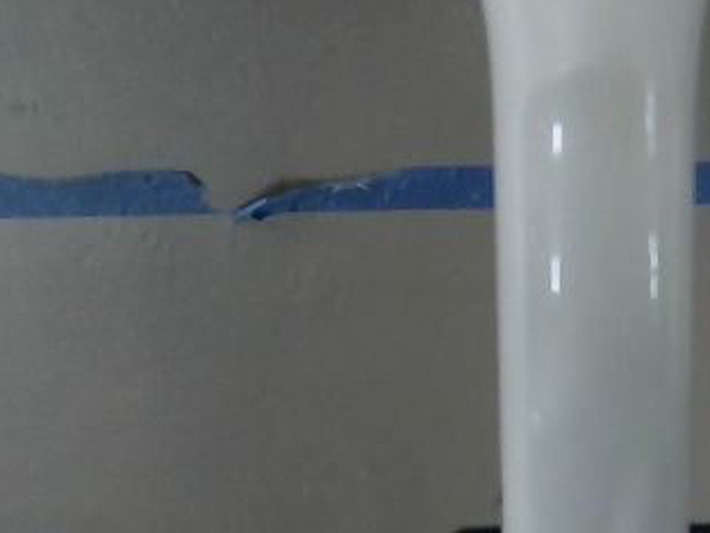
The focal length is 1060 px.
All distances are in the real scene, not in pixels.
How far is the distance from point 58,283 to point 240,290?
0.037 m

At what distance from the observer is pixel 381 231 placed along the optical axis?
218mm

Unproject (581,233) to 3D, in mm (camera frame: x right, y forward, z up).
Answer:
(27, 126, 4)

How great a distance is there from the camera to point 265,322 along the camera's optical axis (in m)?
0.232

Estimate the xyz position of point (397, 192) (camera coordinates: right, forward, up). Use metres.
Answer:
(0.008, 0.213, 0.015)

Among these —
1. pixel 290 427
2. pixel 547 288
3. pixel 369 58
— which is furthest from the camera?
pixel 290 427

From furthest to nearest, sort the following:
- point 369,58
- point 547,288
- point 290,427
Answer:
point 290,427
point 369,58
point 547,288

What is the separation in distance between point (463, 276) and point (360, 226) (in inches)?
0.96

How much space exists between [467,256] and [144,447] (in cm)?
8.9

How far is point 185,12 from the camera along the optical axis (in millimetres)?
195

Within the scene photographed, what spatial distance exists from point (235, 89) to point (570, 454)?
104 mm

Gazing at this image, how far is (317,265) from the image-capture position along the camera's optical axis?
223mm

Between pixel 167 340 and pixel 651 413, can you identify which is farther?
pixel 167 340

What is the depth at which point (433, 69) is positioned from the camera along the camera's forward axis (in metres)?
0.198

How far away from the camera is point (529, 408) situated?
13.2cm

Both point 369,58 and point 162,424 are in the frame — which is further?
point 162,424

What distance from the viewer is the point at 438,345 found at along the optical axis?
233mm

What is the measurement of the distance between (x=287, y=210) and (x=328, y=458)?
0.067 meters

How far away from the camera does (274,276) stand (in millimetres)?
226

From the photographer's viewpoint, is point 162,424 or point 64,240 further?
point 162,424

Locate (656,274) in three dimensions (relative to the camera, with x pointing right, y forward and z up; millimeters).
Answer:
(37, 128, -1)

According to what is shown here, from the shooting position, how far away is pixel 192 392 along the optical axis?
9.58 inches
